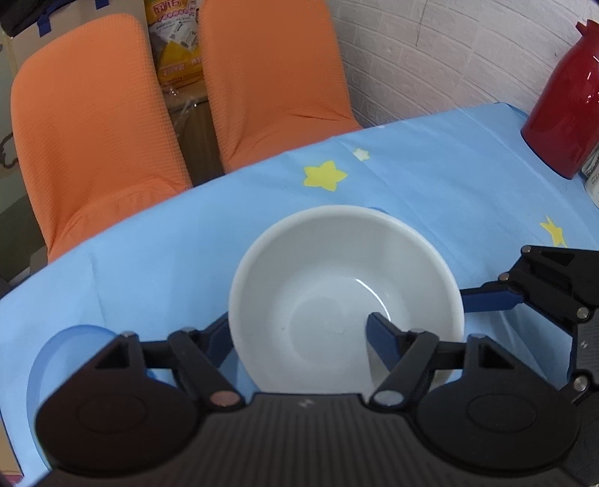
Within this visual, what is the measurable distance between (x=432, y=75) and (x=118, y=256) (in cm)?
73.5

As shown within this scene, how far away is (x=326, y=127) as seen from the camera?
67.7cm

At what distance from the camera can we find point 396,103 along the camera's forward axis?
69.9 centimetres

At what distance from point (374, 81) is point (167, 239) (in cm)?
79.4

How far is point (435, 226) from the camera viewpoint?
0.21 m

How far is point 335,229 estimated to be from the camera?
134mm

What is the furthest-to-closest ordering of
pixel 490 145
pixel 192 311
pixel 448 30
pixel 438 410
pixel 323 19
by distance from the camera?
pixel 323 19
pixel 448 30
pixel 490 145
pixel 192 311
pixel 438 410

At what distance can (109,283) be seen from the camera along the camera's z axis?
15.9 centimetres

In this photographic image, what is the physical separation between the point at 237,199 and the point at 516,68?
1.982 feet

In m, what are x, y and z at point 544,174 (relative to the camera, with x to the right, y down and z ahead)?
(0.355, -0.112, 0.298)

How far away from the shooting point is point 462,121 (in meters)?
0.33

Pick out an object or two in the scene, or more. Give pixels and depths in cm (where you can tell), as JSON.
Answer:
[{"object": "blue star-print tablecloth", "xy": [168, 262], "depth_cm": 17.3}, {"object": "pale blue plate", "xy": [56, 352]}, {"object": "red thermos jug", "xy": [562, 109]}]

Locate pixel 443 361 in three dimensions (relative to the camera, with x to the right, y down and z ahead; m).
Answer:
(0.047, 0.039, 0.083)

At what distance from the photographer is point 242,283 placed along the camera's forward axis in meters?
0.12

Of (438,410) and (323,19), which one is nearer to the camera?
(438,410)

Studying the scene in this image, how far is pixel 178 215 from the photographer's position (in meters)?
0.20

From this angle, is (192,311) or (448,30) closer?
(192,311)

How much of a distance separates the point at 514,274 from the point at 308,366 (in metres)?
0.14
